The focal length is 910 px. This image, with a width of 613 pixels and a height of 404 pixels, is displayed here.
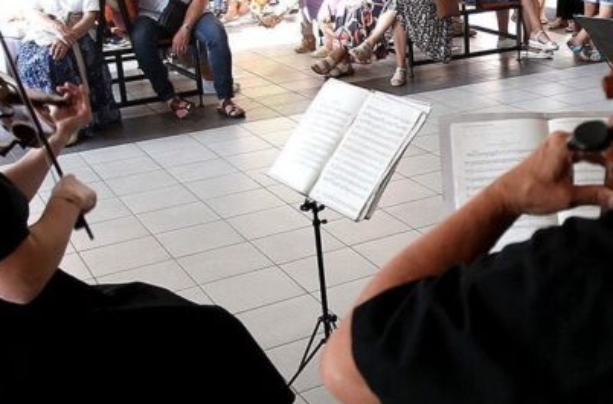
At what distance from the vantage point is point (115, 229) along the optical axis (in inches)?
157

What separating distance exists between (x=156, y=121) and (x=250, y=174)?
1.34 meters

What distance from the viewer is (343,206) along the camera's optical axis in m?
2.08

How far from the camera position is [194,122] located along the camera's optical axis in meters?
5.55

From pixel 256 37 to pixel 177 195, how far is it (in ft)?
12.6

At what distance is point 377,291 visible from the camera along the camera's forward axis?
3.36ft

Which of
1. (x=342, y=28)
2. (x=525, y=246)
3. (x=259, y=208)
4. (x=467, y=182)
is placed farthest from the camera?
(x=342, y=28)

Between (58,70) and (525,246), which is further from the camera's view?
(58,70)

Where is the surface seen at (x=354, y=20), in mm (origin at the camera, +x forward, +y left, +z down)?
(6260, -335, -1262)

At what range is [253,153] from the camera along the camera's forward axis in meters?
4.89

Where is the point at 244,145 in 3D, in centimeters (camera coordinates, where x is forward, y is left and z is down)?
(503, 34, -31)

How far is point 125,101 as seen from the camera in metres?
5.93

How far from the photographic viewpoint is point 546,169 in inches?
41.8

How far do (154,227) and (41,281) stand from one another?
2.31 meters

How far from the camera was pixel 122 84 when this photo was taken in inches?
231

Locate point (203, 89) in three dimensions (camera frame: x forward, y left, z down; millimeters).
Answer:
(6080, 687, -756)

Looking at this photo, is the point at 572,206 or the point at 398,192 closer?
the point at 572,206

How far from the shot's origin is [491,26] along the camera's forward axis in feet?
25.0

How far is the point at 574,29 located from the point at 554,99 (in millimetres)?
1944

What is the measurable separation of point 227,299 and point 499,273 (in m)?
2.43

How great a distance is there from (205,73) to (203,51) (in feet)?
0.53

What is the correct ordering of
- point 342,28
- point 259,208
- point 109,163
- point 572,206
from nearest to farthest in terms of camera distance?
point 572,206 < point 259,208 < point 109,163 < point 342,28

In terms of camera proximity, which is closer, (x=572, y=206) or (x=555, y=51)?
(x=572, y=206)
